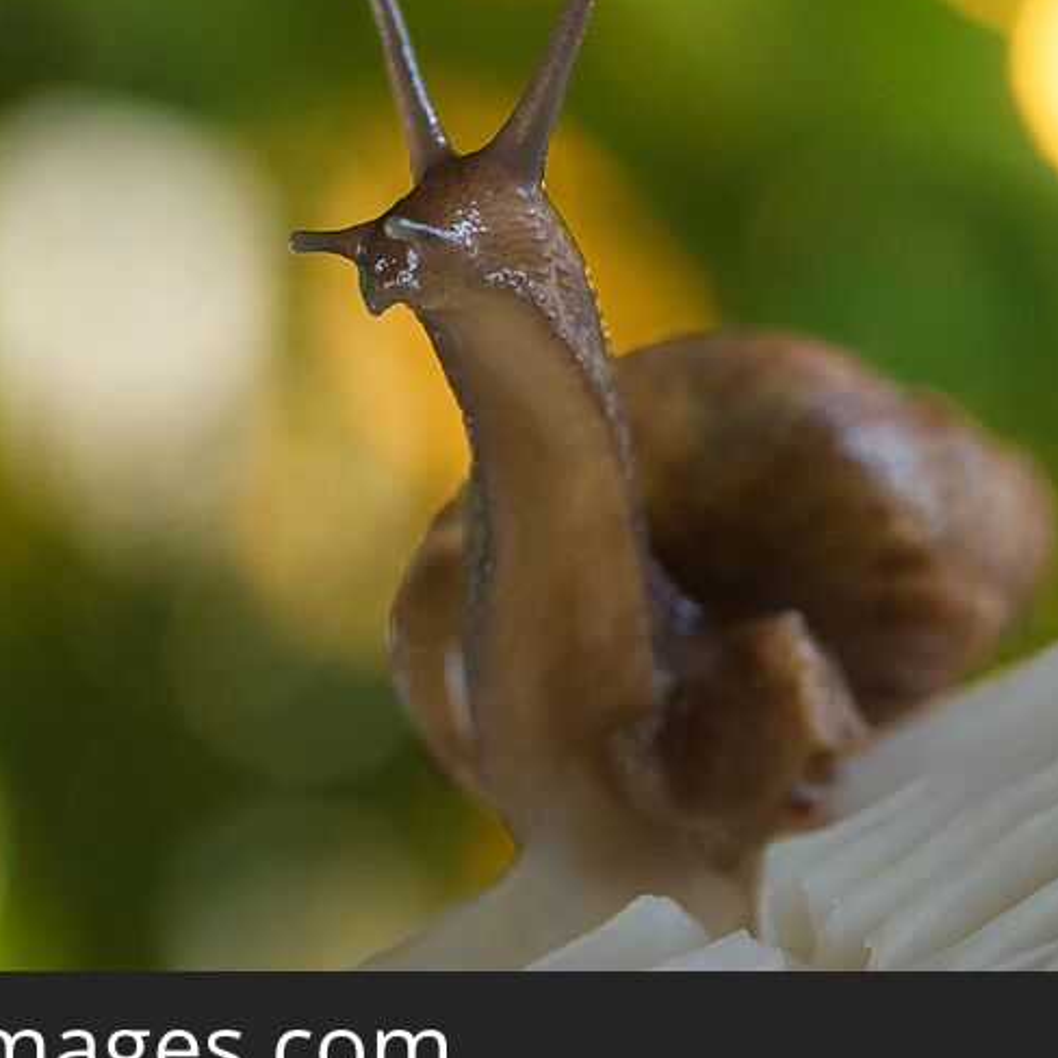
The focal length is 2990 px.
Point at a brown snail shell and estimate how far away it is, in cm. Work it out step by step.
Position in the image: (788, 532)
Edges: (397, 590), (1048, 493)
Size in the image = √((1048 − 397)² + (590 − 493)²) = 658 px
Real size ≈ 1.8 cm
Distance from the camera = focal length × real size / size in the image = 2990 × 1.8 / 658 = 8.2 cm
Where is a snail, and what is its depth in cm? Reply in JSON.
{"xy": [655, 514], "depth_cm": 8.4}
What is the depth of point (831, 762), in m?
0.077
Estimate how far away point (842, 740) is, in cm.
7.7
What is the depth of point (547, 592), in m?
0.078
